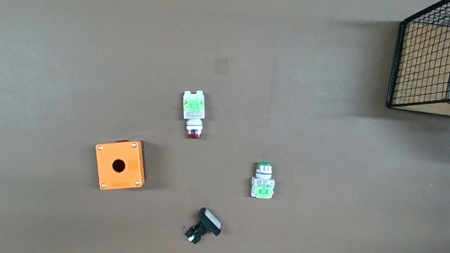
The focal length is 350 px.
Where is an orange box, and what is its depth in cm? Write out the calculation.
Location: (119, 158)
Edges: (118, 142), (122, 188)
Span in the image = sqrt((122 - 118)**2 + (188 - 142)**2) = 46 px
Real span ~ 7.6 cm
Distance from the camera = focal length * real span / span in the image = 350 * 7.6 / 46 = 57.8 cm
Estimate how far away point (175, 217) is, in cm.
65.3
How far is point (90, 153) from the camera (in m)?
0.639
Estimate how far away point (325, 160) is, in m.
0.645
